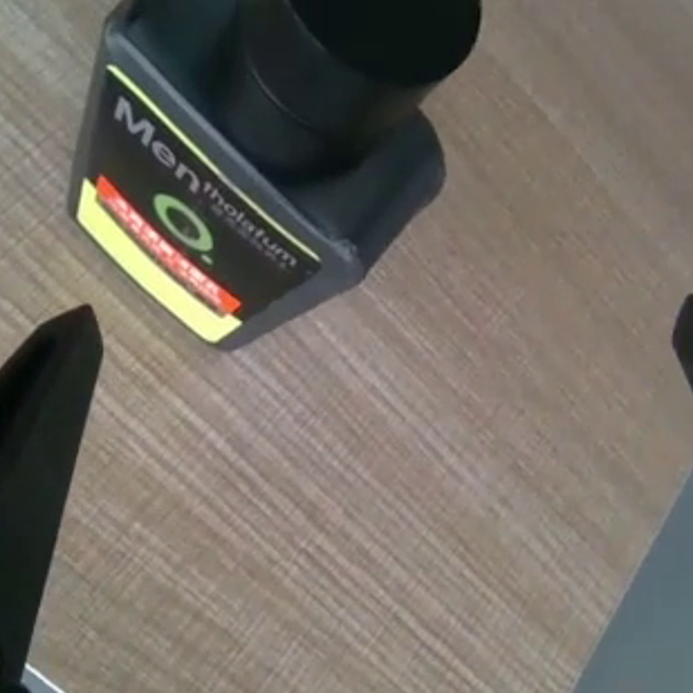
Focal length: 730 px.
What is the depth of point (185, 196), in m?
0.15
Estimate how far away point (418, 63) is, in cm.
10.2
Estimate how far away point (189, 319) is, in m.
0.21
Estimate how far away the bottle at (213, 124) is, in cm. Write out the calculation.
Actual size ~ 6.8 cm
Edges: (90, 96), (442, 177)
Size in the image = sqrt((442 - 90)**2 + (177 - 96)**2) = 361 px
Distance from the camera = focal length * actual size / size in the image = 730 * 6.8 / 361 = 13.8 cm
